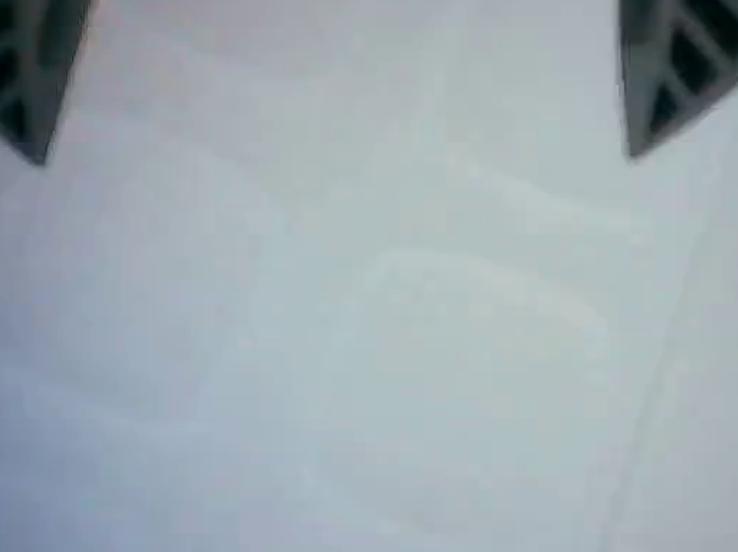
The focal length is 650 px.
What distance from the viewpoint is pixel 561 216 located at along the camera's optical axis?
0.835ft

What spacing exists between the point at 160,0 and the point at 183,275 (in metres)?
0.107

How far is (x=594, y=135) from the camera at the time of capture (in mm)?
252

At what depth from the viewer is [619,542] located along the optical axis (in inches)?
10.17

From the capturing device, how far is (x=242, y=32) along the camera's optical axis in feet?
0.844

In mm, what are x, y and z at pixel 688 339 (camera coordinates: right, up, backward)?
(127, -25, -254)

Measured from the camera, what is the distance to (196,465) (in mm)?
266

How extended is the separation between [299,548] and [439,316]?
0.110 meters

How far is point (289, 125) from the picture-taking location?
0.258 meters

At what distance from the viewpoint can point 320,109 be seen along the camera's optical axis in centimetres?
25.8

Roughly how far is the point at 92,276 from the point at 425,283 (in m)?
0.132

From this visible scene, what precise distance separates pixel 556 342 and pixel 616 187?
0.066 metres

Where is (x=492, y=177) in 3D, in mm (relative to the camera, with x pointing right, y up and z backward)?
(49, 39, -255)

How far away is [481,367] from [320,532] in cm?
9.4

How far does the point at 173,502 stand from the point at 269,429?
0.049 metres

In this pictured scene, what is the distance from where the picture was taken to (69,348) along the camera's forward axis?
0.266 m

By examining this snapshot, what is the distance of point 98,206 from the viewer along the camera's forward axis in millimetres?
263

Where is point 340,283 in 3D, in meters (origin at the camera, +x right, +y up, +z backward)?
(-0.011, -0.003, -0.260)
